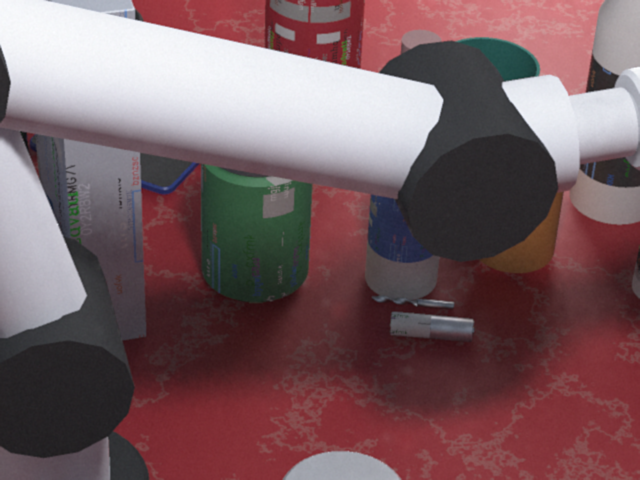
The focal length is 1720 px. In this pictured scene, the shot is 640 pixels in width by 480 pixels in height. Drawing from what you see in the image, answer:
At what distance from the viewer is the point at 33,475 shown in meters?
1.13

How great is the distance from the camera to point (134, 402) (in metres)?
1.30

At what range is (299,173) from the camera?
1039mm

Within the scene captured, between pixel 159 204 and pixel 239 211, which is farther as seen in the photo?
pixel 159 204

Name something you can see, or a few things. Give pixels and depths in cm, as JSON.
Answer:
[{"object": "jar", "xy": [254, 233], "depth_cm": 134.1}]

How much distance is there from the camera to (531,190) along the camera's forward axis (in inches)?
42.23

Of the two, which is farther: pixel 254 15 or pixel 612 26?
pixel 254 15

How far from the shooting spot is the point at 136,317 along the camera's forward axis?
4.400ft

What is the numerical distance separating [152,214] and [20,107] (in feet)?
1.75

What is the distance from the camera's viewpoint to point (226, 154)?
39.76 inches

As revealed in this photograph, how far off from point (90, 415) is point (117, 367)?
42 millimetres

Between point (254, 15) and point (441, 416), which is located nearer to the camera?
point (441, 416)

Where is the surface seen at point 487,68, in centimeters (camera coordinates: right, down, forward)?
(10.8, -11.1, 110.8)

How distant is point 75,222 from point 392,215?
0.827 ft

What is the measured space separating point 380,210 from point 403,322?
0.297 feet

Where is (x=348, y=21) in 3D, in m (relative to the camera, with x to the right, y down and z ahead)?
(0.025, -0.190, 1.493)

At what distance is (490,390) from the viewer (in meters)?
1.32

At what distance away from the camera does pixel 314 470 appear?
1.05m
